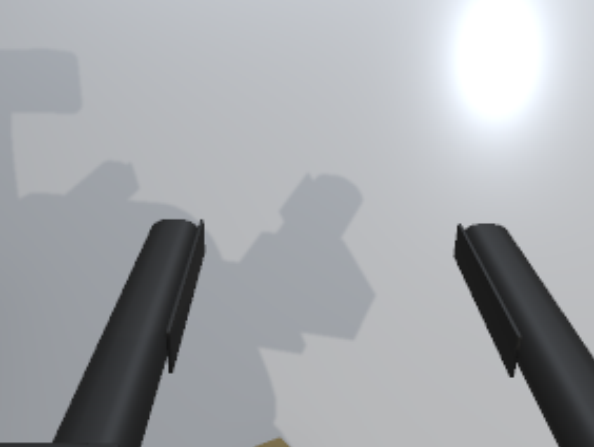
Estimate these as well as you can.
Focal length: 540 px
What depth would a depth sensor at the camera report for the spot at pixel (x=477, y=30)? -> 24.9cm
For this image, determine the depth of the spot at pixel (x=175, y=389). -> 17.7cm
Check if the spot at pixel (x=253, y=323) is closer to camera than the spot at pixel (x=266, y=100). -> yes
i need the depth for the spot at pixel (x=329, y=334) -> 17.7cm
